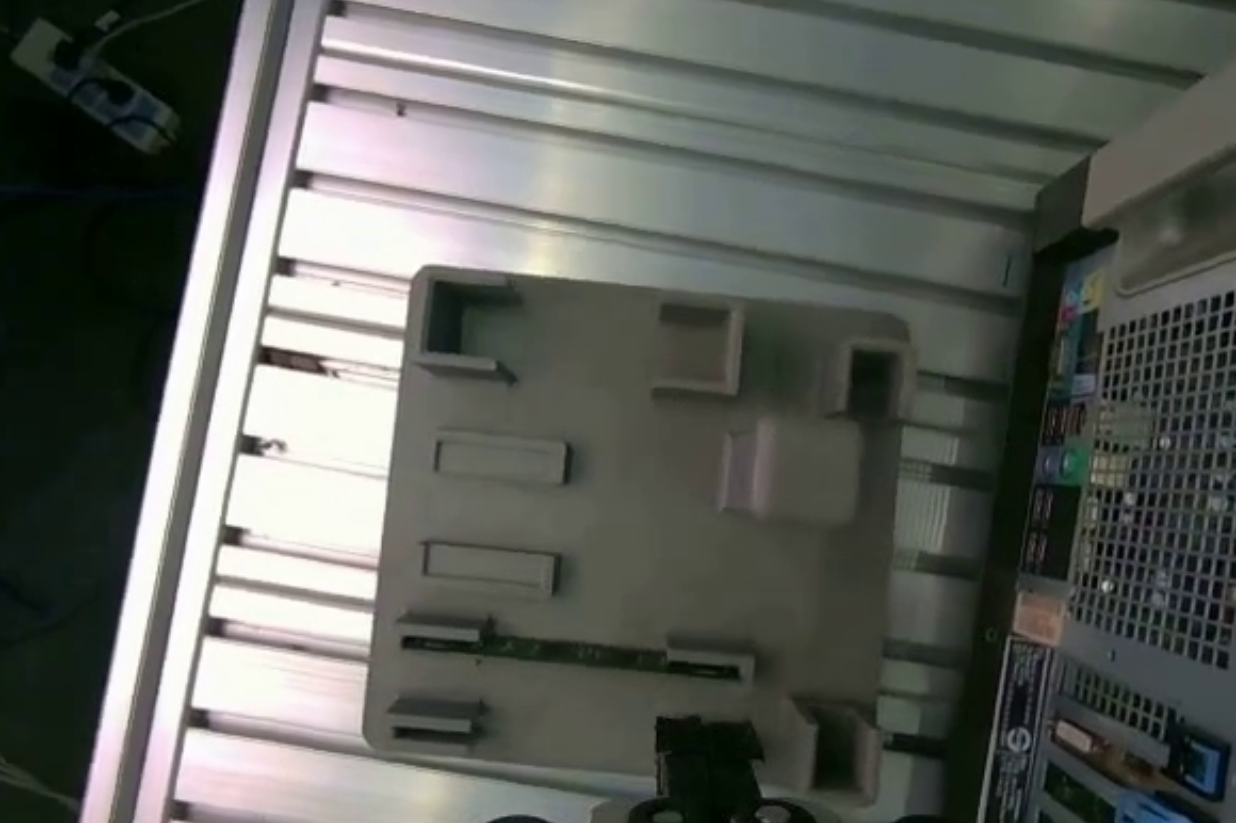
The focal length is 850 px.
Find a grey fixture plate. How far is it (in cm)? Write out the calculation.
Position in the image: (612, 423)
Edges: (386, 508), (892, 561)
Apparent span = √((892 − 386)² + (561 − 508)²) = 509 px
Actual span ≈ 21.7 cm
Depth = focal length × actual span / apparent span = 850 × 21.7 / 509 = 36.2 cm
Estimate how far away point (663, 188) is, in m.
0.373
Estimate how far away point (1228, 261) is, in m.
0.254
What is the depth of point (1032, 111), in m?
0.377
